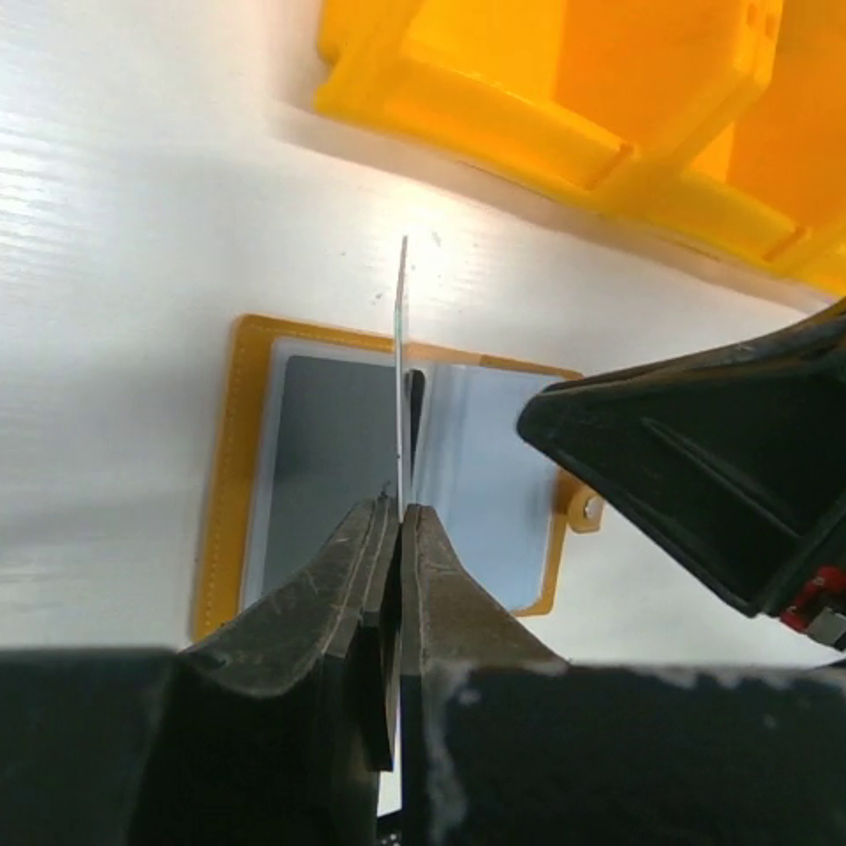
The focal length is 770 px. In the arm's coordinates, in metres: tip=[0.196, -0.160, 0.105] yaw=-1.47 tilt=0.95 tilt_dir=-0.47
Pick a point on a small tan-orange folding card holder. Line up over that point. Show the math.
Small tan-orange folding card holder: pixel (226, 466)
Spot straight below the gripper: (212, 450)
Error right in the image ≈ 0.004 m
Error up in the image ≈ -0.005 m
Image right, in the arm's axes = (cos(yaw), sin(yaw)) = (cos(-1.47), sin(-1.47)) = (0.101, -0.995)
Image up, in the arm's axes = (-sin(yaw), cos(yaw)) = (0.995, 0.101)
Move = error right · image right + error up · image up = 0.004 · (0.101, -0.995) + (-0.005) · (0.995, 0.101) = (-0.005, -0.004) m
Goal = tip + move = (0.196, -0.160) + (-0.005, -0.004) = (0.191, -0.164) m
Distance to move = √((-0.005)² + (-0.004)²) = 0.006 m
Lined up to begin with (within 0.02 m)? 0.006 < 0.02, so yes
